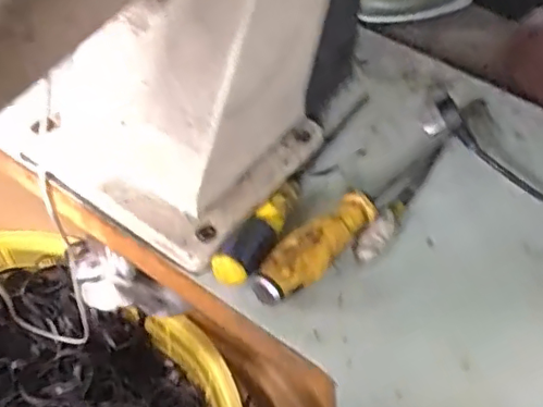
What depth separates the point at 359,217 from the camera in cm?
47.4

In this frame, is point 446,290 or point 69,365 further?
point 69,365

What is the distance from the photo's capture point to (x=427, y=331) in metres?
0.437

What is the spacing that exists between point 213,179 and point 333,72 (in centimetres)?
19.6

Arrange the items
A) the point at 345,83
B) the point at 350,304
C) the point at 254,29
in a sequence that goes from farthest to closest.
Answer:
the point at 345,83 > the point at 350,304 > the point at 254,29

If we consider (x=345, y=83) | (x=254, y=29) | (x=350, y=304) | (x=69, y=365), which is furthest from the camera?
(x=69, y=365)

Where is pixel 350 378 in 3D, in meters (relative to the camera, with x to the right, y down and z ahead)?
(0.052, 0.115, 0.411)

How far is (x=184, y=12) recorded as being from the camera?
402 millimetres

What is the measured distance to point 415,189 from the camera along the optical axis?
1.684 ft

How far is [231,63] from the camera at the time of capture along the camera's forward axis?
1.318ft

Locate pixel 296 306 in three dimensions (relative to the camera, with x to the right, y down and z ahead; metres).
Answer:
(0.017, 0.072, 0.434)

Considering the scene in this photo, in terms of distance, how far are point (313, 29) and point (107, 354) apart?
0.664 metres

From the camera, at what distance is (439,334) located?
0.437 metres

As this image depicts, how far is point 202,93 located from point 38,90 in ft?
0.528

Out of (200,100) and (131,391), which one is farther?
(131,391)

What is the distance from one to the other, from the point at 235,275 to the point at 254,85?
13.4 cm

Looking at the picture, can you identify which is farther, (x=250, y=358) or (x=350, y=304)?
(x=250, y=358)

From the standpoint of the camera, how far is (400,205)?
50.3 centimetres

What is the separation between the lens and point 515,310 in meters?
0.458

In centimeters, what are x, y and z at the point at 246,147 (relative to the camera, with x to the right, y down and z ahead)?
(-1.9, -4.3, 47.9)

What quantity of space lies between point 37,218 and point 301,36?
2.187 ft

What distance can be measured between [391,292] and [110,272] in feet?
0.861

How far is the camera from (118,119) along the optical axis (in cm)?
46.2
